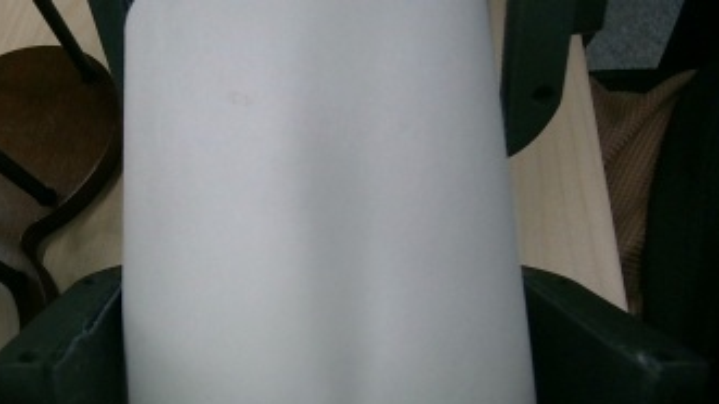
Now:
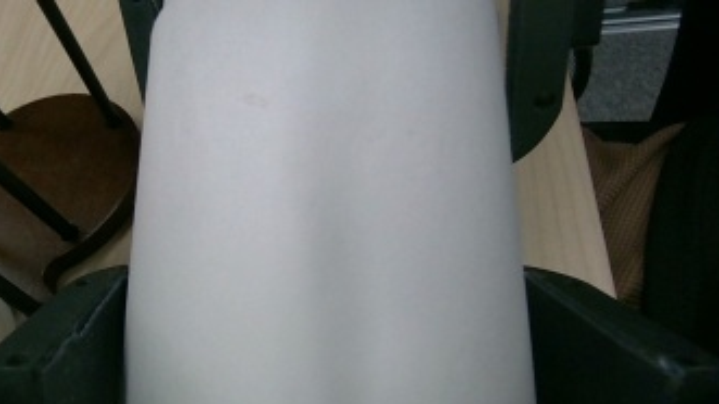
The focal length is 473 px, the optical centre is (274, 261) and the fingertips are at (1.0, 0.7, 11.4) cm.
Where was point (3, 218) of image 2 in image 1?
out of view
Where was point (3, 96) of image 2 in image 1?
out of view
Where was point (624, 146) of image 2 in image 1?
[631, 96]
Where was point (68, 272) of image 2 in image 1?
[48, 238]
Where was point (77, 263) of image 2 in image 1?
[56, 228]
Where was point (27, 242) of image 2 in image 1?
[2, 207]
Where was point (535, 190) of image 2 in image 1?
[538, 147]
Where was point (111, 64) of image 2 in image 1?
[85, 12]
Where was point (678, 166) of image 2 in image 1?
[688, 116]
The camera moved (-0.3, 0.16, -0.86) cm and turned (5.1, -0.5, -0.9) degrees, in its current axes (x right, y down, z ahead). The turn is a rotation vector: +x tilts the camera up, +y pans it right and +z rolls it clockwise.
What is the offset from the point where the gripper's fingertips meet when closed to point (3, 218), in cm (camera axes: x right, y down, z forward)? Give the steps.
Match in image 1: out of view, so can't triangulate
Depth by eye ≈ 21.8 cm
Right of the camera = (x − centre x) × depth ÷ focal length = (3 − 274) × 21.8 ÷ 473 = -12.5 cm
Down from the camera = (y − centre y) × depth ÷ focal length = (218 − 261) × 21.8 ÷ 473 = -2.0 cm
Offset = (right, down, depth) − fingertips = (-12.5, -2.0, 21.8) − (1.0, 0.7, 11.4) = (-13.5, -2.7, 10.4) cm
Between the fingers? no
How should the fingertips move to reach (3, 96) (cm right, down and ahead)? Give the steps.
Match in image 1: out of view, so can't triangulate
Depth by eye ≈ 28.4 cm
Right of the camera ≈ -16.4 cm
Down from the camera ≈ -10.0 cm
Offset = (right, down, depth) − fingertips = (-16.4, -10.0, 28.4) − (1.0, 0.7, 11.4) = (-17.4, -10.7, 17.0) cm
Between the fingers? no
